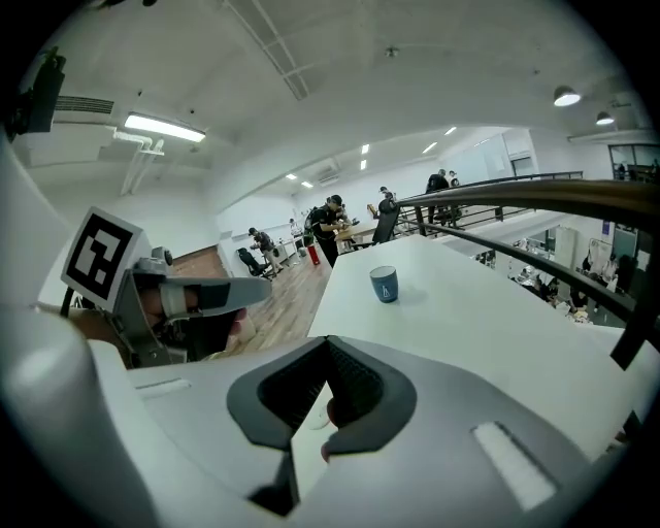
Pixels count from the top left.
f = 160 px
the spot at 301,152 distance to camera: 240.6 centimeters
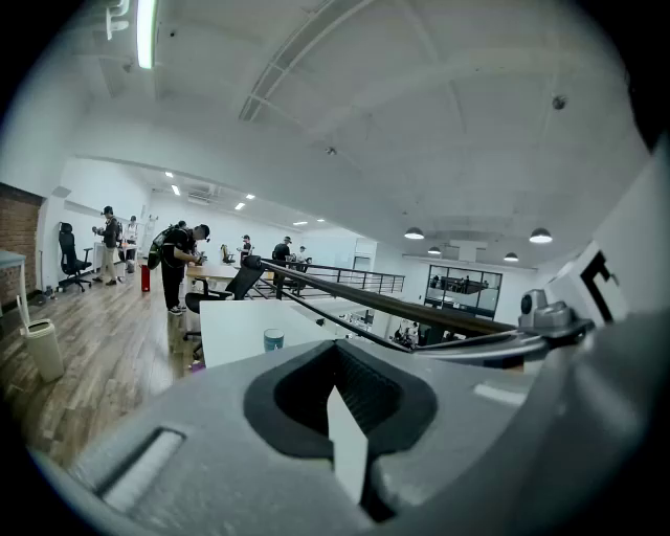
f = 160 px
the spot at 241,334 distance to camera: 60.6 centimeters
